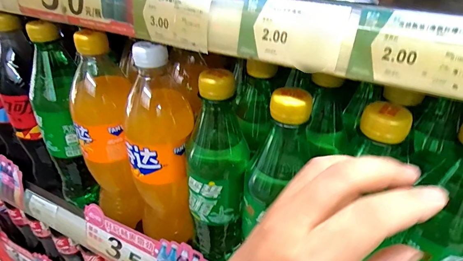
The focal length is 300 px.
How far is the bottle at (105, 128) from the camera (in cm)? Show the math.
Edges: (94, 30), (111, 219)
Physical size ≈ 21.1 cm
Size in pixels = √((111 - 94)² + (219 - 30)²) = 190 px
Depth = focal length · physical size / size in pixels = 300 · 21.1 / 190 = 33.3 cm
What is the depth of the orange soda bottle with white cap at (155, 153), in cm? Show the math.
Edges: (160, 44), (158, 240)
Physical size ≈ 21.2 cm
Size in pixels = √((160 - 158)² + (240 - 44)²) = 196 px
Depth = focal length · physical size / size in pixels = 300 · 21.2 / 196 = 32.4 cm
